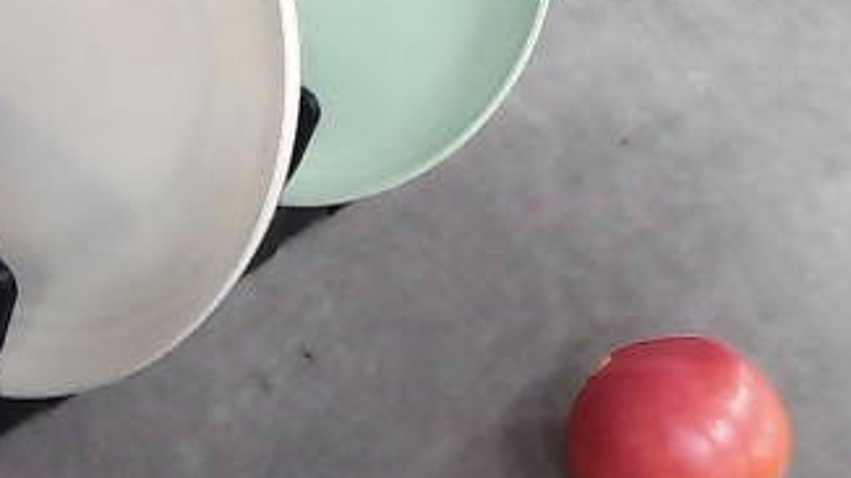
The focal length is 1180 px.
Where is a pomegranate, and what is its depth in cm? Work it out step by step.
Position in the image: (680, 445)
Edge pixels: (567, 445), (792, 445)
Span in the image = 792 - 567 = 225 px
Real span ~ 8.3 cm
Depth = focal length * real span / span in the image = 1180 * 8.3 / 225 = 43.5 cm
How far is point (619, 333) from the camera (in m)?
0.53
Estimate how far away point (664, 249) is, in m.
0.58
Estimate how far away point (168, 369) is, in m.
0.42
